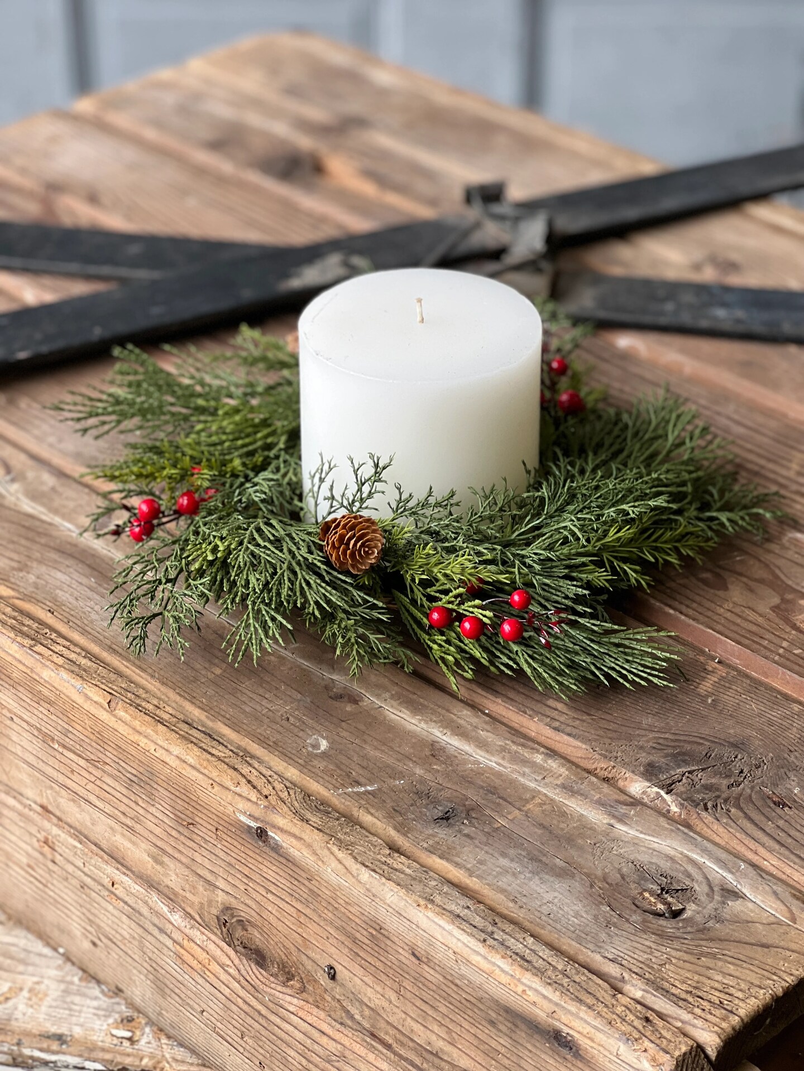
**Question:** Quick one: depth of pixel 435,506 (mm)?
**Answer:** roughly 763 mm

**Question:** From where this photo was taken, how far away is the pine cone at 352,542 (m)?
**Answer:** roughly 0.751 m

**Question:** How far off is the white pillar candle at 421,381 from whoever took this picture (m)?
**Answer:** roughly 0.754 m

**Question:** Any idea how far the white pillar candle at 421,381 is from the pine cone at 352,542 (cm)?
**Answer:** roughly 7.1 cm

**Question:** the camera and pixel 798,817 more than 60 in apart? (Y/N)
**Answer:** N

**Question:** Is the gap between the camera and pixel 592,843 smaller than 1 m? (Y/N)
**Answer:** Y

